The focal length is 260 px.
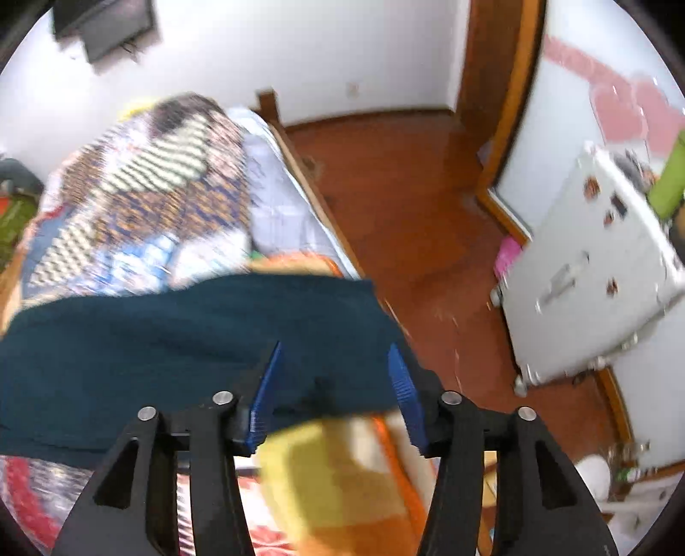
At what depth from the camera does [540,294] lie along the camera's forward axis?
524 millimetres

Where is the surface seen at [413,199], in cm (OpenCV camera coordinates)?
(35.0, -36.6, 108.3)

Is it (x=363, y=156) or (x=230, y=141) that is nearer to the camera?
(x=230, y=141)

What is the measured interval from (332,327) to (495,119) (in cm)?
183.3

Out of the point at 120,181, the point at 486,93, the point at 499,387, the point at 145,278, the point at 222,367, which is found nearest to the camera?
the point at 222,367

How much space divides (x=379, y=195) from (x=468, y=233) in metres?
0.413

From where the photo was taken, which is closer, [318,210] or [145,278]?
[145,278]

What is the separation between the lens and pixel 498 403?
628 mm

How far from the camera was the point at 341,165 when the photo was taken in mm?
1229

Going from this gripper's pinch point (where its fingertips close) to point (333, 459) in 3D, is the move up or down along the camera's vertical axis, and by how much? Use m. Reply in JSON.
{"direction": "down", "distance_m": 0.099}

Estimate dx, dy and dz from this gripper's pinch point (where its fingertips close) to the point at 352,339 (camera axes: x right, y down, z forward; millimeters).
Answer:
(16, 14, 105)

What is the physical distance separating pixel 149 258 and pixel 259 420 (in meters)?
0.361

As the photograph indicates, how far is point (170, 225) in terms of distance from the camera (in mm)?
357

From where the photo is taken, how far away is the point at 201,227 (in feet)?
1.146

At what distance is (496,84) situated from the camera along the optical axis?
1.079m

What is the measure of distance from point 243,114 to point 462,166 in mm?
1147

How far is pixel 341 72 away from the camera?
1.240 m

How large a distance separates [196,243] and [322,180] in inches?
37.37

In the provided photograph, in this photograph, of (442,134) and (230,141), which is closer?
(230,141)

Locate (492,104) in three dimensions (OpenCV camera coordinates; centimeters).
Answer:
(104.2, -117.6, 120.2)

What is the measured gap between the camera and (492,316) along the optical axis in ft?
2.558

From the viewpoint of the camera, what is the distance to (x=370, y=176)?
3.845 feet

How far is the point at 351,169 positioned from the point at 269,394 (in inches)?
50.26

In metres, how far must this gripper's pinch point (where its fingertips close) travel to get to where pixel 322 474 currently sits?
0.113

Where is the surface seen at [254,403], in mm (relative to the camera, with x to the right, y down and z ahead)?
(-25, 38, 74)

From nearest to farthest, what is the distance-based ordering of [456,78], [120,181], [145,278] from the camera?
1. [145,278]
2. [120,181]
3. [456,78]

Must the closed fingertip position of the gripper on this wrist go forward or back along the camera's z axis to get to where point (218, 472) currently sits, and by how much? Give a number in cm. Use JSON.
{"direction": "back", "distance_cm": 8.3}
